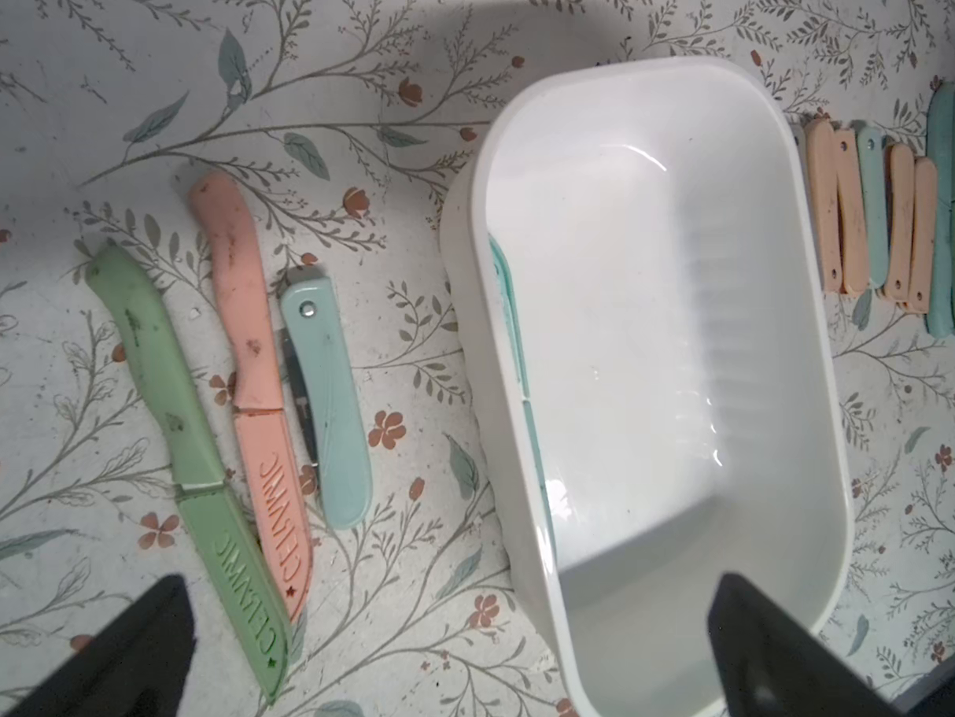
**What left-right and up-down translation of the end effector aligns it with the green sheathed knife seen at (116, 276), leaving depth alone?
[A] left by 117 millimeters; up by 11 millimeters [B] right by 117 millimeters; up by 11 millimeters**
[A] left by 117 millimeters; up by 11 millimeters

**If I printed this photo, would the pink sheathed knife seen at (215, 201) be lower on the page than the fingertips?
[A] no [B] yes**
[A] no

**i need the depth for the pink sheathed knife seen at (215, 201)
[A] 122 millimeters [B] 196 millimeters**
[B] 196 millimeters

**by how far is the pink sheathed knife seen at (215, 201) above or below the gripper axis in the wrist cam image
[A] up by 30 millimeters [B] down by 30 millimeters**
[A] up by 30 millimeters

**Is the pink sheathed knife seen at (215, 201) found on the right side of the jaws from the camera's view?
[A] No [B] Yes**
[A] No

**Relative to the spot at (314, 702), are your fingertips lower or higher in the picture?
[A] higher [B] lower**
[A] higher

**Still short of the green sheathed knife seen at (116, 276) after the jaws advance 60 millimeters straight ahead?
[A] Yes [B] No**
[A] Yes

